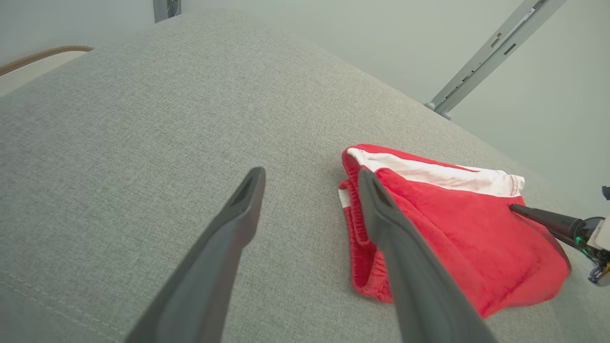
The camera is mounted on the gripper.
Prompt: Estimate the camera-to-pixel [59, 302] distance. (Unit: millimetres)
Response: ~138 millimetres.

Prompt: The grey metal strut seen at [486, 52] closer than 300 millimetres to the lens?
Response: No.

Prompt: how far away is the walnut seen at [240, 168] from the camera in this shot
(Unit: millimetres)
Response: Not in view.

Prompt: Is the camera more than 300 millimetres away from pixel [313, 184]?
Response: No.

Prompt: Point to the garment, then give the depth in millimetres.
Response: [457, 224], 253 millimetres

